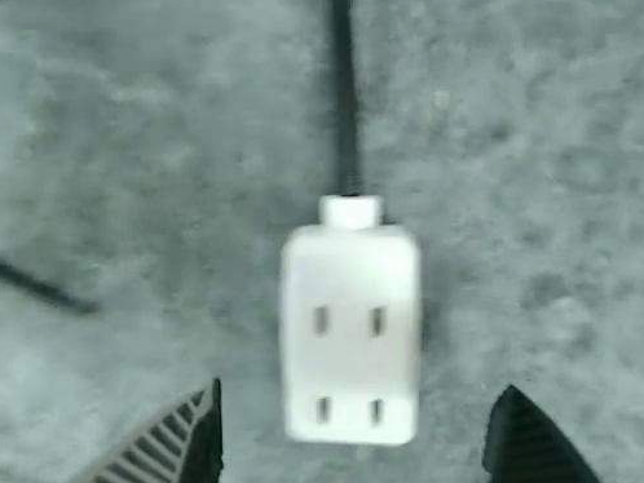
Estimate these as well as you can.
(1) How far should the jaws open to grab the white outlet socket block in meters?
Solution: about 0.034 m
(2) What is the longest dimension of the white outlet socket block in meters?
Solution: about 0.064 m
